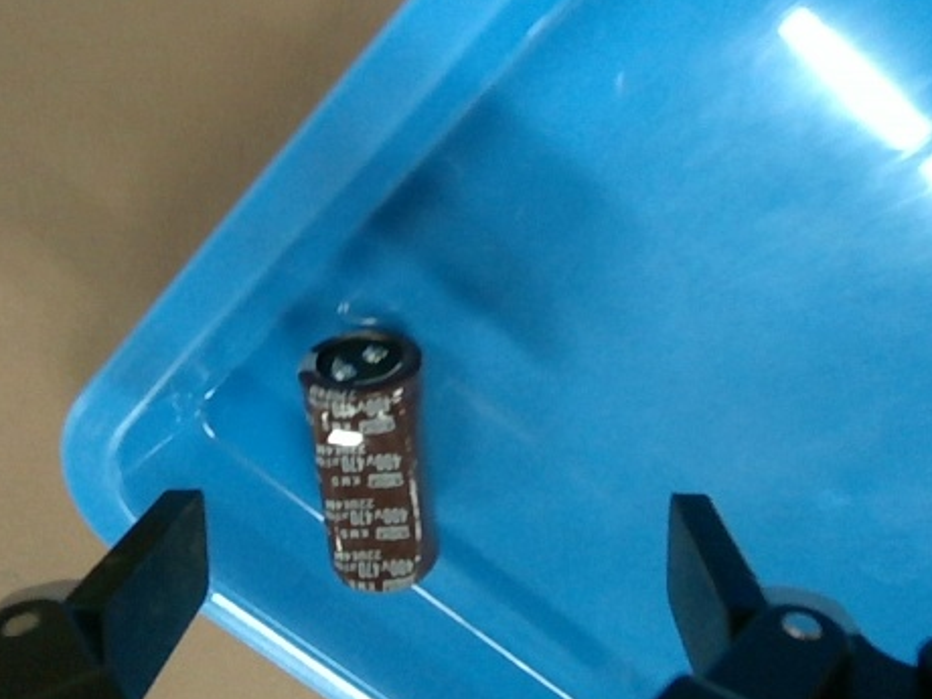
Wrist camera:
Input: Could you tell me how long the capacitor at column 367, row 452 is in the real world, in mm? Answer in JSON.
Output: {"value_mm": 72}
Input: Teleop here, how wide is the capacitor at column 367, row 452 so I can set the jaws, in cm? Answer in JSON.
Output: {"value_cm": 2.6}
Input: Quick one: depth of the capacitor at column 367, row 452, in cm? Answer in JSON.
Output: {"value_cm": 19.1}
